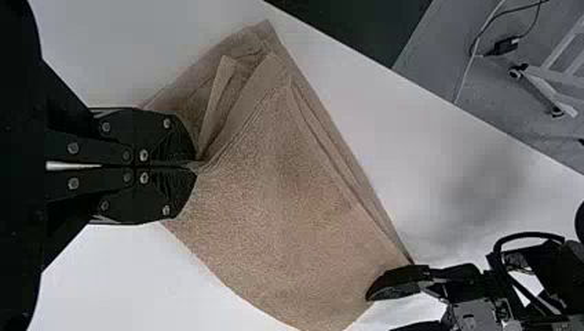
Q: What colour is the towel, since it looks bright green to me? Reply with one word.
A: Tan
Q: Distance of the point at (558, 131) from the lens? Reply in plain English.
A: About 1617 millimeters from the camera.
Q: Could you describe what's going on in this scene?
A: A black gripper on the left is pinching a folded tan cloth over a white tabletop. Another dark robotic gripper at the lower right is at the cloth's far corner. Beyond the table's edge, a grey floor with a cable and a white wheeled frame can be seen.
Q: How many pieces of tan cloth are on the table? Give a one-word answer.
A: One
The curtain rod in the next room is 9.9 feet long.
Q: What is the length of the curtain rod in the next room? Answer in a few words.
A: 9.9 feet
